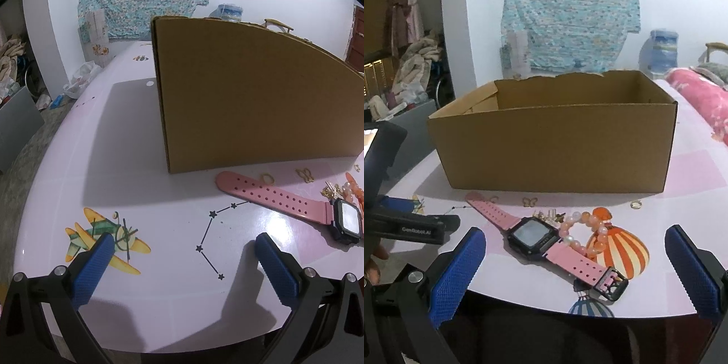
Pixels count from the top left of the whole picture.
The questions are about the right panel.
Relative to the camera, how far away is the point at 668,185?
22.6 cm

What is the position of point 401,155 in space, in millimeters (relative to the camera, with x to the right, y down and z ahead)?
(-828, -130, 1066)

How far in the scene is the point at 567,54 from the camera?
1.52m

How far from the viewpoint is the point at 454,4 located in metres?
1.04

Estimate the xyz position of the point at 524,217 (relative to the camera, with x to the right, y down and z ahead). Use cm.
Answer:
(-2.3, 3.7, 23.1)

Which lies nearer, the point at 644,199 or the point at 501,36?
the point at 644,199

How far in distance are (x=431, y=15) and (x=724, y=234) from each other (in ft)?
7.05

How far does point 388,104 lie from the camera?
1156 mm

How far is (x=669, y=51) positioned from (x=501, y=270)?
1.70m

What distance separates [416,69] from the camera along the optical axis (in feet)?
4.09

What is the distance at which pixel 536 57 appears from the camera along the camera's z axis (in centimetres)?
157.9

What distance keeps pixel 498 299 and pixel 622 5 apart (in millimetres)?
1808

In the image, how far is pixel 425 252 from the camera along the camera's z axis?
0.21 m

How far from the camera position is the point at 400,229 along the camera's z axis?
13.4 centimetres

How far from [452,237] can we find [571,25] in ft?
5.55

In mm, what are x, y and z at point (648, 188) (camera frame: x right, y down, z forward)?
(114, 8, 230)

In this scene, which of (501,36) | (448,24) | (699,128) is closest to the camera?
(699,128)

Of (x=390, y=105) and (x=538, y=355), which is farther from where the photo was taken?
(x=390, y=105)

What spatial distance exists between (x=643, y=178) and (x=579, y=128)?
9.0cm

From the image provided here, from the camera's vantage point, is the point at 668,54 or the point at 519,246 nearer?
the point at 519,246

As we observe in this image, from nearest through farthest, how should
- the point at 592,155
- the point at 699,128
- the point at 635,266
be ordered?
the point at 635,266 < the point at 592,155 < the point at 699,128

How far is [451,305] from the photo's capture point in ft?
0.24

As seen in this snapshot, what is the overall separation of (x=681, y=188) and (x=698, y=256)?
0.17m
